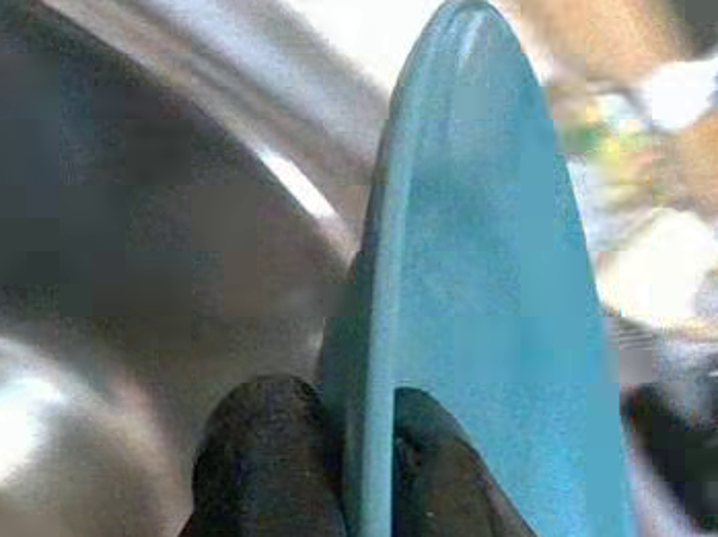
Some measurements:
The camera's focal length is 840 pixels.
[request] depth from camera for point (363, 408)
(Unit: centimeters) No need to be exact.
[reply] About 8 centimeters
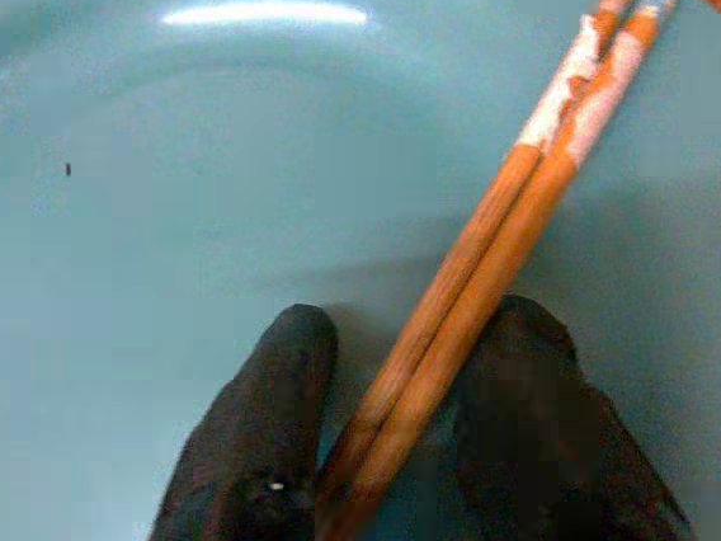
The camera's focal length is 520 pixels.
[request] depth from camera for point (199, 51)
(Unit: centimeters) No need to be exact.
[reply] About 12 centimeters
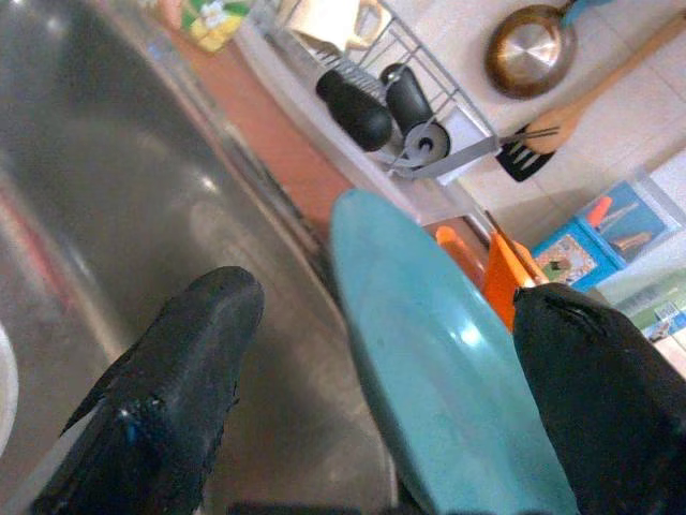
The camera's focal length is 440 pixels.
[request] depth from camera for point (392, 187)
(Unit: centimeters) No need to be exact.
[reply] About 40 centimeters
